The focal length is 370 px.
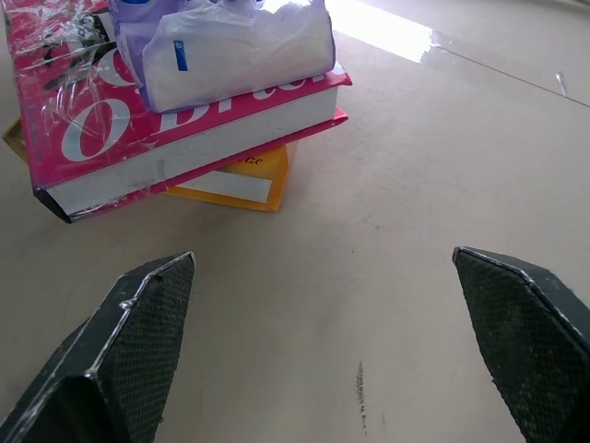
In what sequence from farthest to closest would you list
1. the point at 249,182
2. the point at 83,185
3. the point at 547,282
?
the point at 249,182
the point at 83,185
the point at 547,282

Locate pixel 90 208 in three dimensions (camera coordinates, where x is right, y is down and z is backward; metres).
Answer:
(-0.093, -0.007, -0.167)

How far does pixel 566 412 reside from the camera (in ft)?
0.20

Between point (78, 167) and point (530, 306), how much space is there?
0.17 metres

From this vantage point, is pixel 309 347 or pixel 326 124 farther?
pixel 326 124

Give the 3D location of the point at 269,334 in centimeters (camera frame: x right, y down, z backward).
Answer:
(-0.9, 5.0, -16.4)

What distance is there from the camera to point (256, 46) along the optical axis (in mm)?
161

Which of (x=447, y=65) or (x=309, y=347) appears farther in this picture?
(x=447, y=65)

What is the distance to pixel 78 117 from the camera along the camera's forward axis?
0.556 ft

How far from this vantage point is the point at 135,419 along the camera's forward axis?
0.06 m

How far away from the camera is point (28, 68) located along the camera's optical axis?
0.19 meters

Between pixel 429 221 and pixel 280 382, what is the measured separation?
0.12 metres

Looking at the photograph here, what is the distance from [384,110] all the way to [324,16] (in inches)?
4.07

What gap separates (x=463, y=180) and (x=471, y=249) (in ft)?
0.47

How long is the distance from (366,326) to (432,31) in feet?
0.90

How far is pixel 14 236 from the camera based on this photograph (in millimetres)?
190

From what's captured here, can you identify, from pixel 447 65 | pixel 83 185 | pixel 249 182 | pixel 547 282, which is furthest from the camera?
pixel 447 65

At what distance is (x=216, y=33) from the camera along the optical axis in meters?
0.15

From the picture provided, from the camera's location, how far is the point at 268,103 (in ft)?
0.57

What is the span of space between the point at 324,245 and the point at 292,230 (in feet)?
0.06

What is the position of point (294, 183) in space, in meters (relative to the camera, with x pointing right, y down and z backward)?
(0.002, -0.024, -0.218)

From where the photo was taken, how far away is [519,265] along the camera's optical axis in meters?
0.08

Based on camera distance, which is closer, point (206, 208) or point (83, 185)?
point (83, 185)
